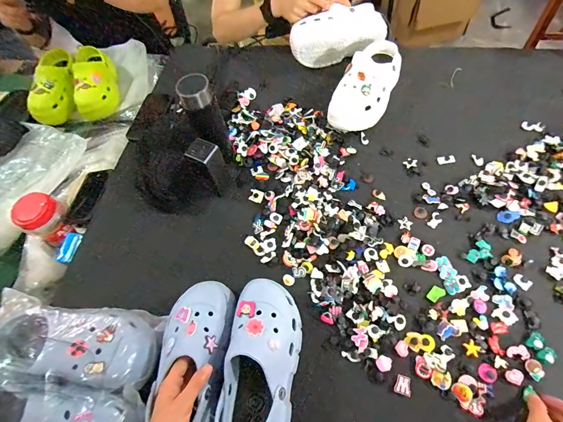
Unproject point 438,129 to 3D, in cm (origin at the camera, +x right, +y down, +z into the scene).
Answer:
(36.3, -18.7, 70.1)

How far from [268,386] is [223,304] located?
14.0 cm

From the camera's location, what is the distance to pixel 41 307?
49.7 cm

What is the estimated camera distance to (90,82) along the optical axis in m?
0.87

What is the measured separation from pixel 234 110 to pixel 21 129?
25.97 inches

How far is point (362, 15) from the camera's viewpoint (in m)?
0.77

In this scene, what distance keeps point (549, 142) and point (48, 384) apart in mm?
996

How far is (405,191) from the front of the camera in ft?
2.07

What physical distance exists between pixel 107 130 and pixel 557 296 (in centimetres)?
109.5

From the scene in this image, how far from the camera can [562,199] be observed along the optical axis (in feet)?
1.92

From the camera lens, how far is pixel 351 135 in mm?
709

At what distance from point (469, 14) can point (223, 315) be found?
208.2 centimetres

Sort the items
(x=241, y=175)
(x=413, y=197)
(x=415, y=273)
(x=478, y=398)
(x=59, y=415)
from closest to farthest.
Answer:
(x=59, y=415), (x=478, y=398), (x=415, y=273), (x=413, y=197), (x=241, y=175)

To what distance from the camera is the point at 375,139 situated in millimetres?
700

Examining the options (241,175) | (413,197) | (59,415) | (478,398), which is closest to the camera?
(59,415)

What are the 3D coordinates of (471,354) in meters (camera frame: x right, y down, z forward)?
(0.302, 0.229, 0.483)

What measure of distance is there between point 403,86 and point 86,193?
2.671 feet

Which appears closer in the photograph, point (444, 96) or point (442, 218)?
point (442, 218)

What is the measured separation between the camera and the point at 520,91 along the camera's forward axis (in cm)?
73.1

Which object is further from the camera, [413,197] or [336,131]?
[336,131]

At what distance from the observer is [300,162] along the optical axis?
26.53 inches

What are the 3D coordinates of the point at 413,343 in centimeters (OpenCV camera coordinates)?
(21.7, 21.7, 49.9)

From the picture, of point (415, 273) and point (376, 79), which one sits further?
point (376, 79)
